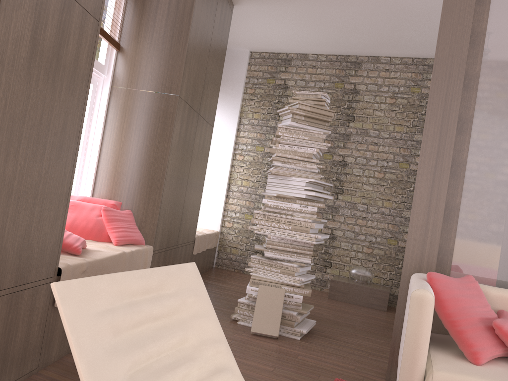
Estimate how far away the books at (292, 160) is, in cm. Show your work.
Edges: (271, 157), (319, 163)
True span: about 43.4 cm
Span in pixels = sqrt((319 - 271)^2 + (163 - 157)^2) = 48 px
Focal length: about 440 px
Depth = focal length * true span / span in pixels = 440 * 43.4 / 48 = 397.8 cm
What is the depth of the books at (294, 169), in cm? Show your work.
Edges: (272, 167), (319, 171)
True span: about 42.1 cm
Span in pixels = sqrt((319 - 272)^2 + (171 - 167)^2) = 47 px
Depth = focal length * true span / span in pixels = 440 * 42.1 / 47 = 394.1 cm
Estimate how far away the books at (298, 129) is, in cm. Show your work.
Edges: (277, 127), (326, 133)
True span: about 44.0 cm
Span in pixels = sqrt((326 - 277)^2 + (133 - 127)^2) = 49 px
Depth = focal length * true span / span in pixels = 440 * 44.0 / 49 = 395.1 cm
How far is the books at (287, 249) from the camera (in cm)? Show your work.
Edges: (265, 244), (312, 252)
True span: about 42.0 cm
Span in pixels = sqrt((312 - 265)^2 + (252 - 244)^2) = 48 px
Depth = focal length * true span / span in pixels = 440 * 42.0 / 48 = 385.0 cm
